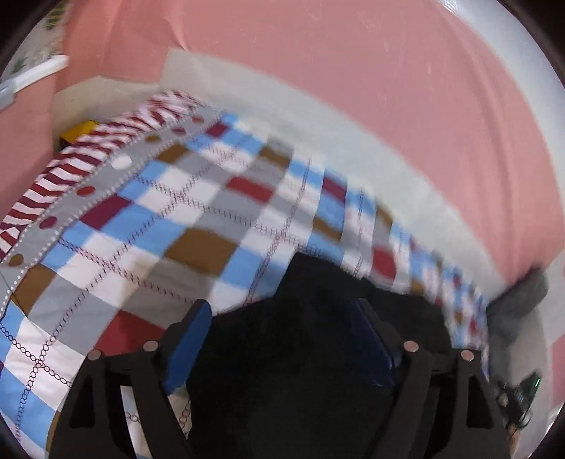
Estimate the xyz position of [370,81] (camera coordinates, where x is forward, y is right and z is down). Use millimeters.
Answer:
(341, 197, -345)

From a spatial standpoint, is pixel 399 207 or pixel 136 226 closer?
pixel 136 226

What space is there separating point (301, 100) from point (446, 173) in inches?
16.02

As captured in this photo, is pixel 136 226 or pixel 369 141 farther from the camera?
pixel 369 141

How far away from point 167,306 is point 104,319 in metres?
0.075

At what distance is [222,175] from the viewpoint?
33.6 cm

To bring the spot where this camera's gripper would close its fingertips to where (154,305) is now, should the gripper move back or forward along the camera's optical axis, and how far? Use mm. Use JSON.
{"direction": "forward", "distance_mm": 66}

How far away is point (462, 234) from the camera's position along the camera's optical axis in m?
0.510

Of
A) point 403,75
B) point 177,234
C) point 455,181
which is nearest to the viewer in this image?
point 177,234

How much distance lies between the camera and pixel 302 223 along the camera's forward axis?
0.369m

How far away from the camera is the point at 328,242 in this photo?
378 millimetres

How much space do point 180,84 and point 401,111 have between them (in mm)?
557

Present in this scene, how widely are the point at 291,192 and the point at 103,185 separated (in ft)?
1.075

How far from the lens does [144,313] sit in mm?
187

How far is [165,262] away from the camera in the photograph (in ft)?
0.745

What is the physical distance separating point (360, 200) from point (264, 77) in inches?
14.79

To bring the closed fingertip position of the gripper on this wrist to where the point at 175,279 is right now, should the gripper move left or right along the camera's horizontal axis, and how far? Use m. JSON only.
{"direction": "left", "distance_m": 0.117}

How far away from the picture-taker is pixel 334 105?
40.4 cm

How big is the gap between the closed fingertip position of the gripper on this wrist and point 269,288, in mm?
156

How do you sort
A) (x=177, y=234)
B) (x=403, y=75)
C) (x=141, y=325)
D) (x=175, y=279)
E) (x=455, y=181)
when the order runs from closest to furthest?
(x=141, y=325) → (x=175, y=279) → (x=177, y=234) → (x=403, y=75) → (x=455, y=181)

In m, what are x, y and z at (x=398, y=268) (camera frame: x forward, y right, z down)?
(0.451, 0.279, 0.060)

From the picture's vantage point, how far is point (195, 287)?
232 mm

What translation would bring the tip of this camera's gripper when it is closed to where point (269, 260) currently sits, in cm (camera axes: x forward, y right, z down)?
(17.4, -1.4, -1.0)

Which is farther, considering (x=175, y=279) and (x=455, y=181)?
(x=455, y=181)

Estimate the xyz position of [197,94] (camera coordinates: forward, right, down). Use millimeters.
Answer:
(439, -211, -385)

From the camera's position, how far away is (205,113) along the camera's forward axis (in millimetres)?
414

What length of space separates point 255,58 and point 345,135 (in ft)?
0.922
